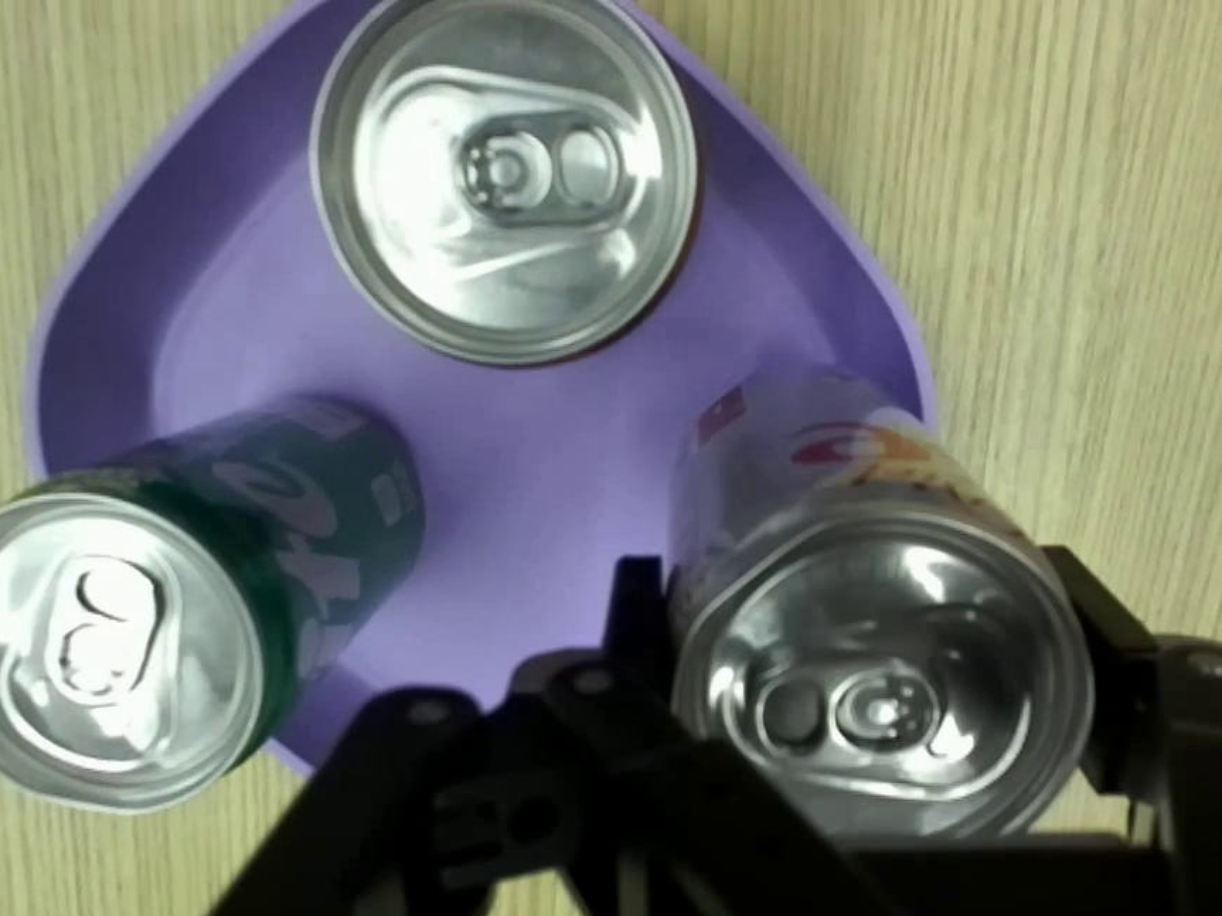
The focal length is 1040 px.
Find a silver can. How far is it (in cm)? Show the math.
Location: (501, 139)
Edges: (315, 183), (698, 183)
Size in pixels = 698 - 315 = 383 px
True size ≈ 5.4 cm
Distance from the camera = focal length × true size / size in pixels = 1040 × 5.4 / 383 = 14.7 cm
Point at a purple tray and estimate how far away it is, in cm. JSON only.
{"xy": [206, 316], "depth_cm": 25.8}
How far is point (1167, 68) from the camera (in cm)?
24.5
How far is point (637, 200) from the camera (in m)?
0.151
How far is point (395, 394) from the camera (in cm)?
26.3
